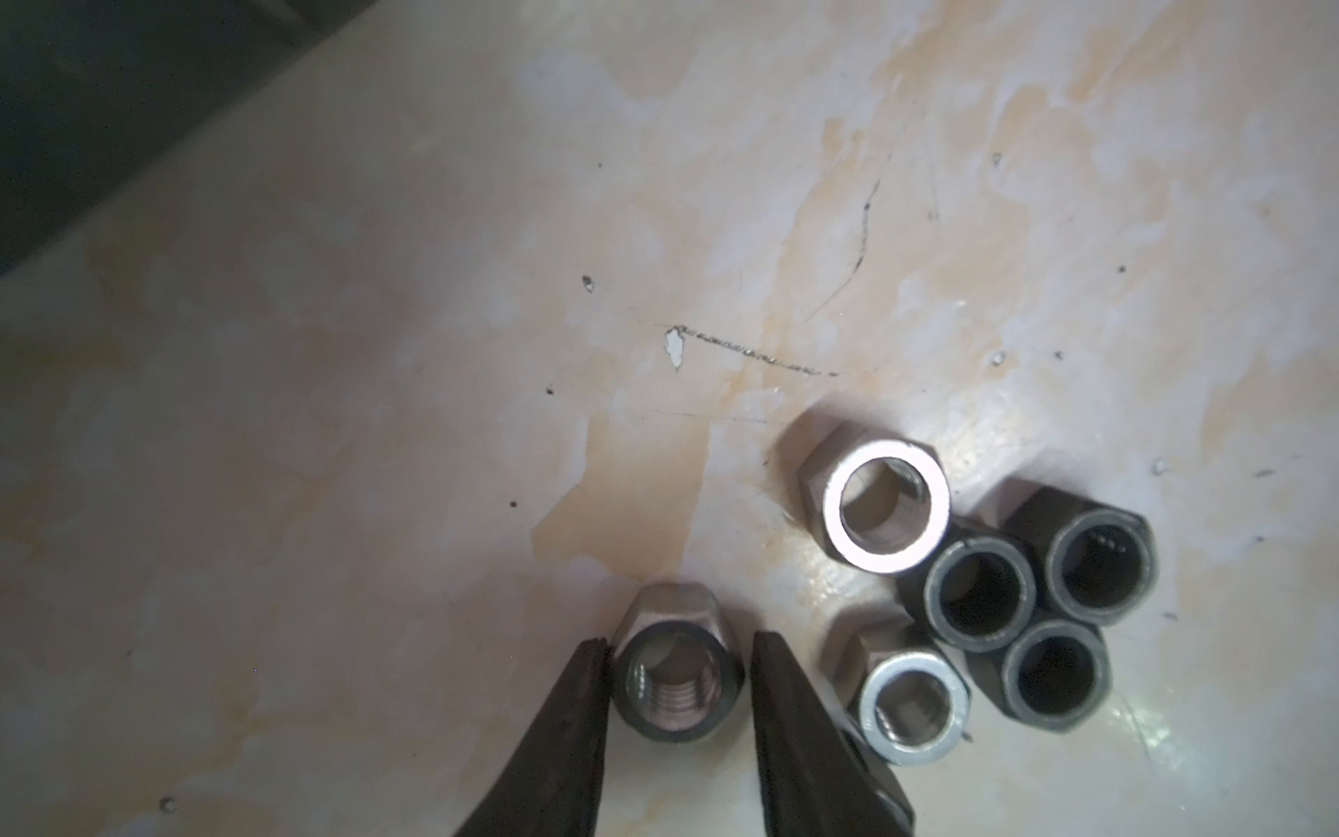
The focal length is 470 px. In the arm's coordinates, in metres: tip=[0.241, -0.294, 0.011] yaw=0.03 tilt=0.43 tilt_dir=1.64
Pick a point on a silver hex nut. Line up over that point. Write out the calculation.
Silver hex nut: at (677, 673)
Where the gripper would land: (672, 659)
Offset right in the picture ≈ 0.001 m
Offset up in the picture ≈ -0.003 m
Picture right, in the arm's axes = (cos(yaw), sin(yaw)) = (cos(0.03), sin(0.03)) = (1.000, 0.030)
Picture up, in the arm's axes = (-sin(yaw), cos(yaw)) = (-0.030, 1.000)
Move = offset right × picture right + offset up × picture up = 0.001 × (1.000, 0.030) + (-0.003) × (-0.030, 1.000) = (0.001, -0.003) m
Goal = tip + move = (0.241, -0.294) + (0.001, -0.003) = (0.242, -0.297) m
Length of the move = √(0.001² + (-0.003)²) = 0.003 m
Lined up to begin with (within 0.02 m)? 0.003 < 0.02, so yes
